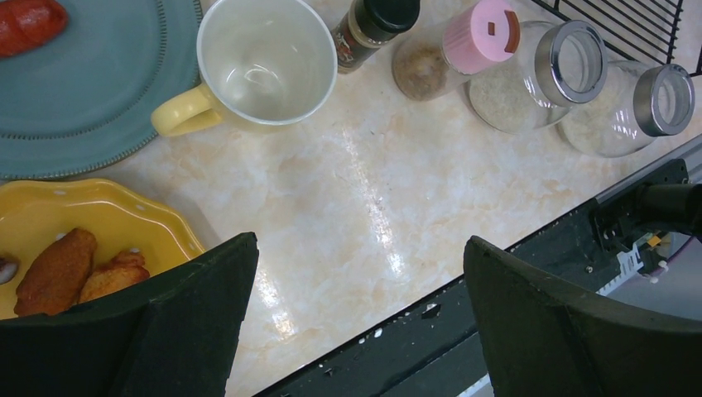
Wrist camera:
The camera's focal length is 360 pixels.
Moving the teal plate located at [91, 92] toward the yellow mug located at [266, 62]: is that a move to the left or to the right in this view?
right
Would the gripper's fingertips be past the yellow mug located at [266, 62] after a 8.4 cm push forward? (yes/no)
no
